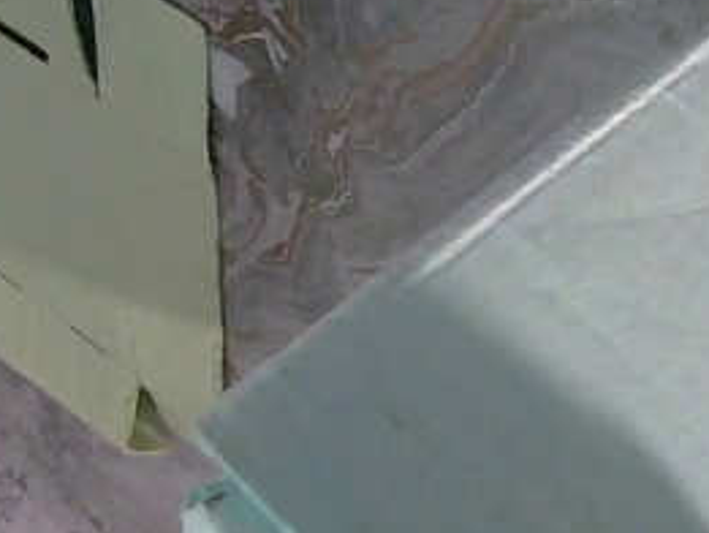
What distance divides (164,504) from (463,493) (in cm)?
48.2

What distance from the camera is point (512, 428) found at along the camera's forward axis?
0.274 feet

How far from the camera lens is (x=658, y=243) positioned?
0.306 feet

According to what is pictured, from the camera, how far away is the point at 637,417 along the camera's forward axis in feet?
0.28

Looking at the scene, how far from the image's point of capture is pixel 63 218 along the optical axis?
359 mm

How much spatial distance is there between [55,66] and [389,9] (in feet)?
0.43

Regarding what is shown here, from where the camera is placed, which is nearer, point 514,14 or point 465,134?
point 514,14

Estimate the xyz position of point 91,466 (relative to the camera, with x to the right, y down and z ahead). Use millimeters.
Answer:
(-147, 113, 612)

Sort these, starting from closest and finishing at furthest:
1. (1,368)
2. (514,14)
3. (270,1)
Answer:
1. (514,14)
2. (270,1)
3. (1,368)

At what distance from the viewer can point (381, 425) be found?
0.08m

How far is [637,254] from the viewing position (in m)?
0.09

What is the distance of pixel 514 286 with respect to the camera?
0.292 ft

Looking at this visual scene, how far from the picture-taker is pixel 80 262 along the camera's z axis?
374 mm

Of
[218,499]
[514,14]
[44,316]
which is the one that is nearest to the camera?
[218,499]

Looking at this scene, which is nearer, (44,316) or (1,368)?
(44,316)

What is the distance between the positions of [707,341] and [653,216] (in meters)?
0.01

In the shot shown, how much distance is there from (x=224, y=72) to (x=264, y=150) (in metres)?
0.02

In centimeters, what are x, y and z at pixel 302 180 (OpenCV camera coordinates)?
(-1.1, -2.0, 25.3)

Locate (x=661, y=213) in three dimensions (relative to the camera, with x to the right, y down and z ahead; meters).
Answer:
(0.028, -0.005, 0.095)

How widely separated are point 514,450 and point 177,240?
246mm

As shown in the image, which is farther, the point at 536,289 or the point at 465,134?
the point at 465,134

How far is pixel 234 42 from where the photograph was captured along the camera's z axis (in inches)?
9.47

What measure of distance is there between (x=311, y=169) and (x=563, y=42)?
9.1cm
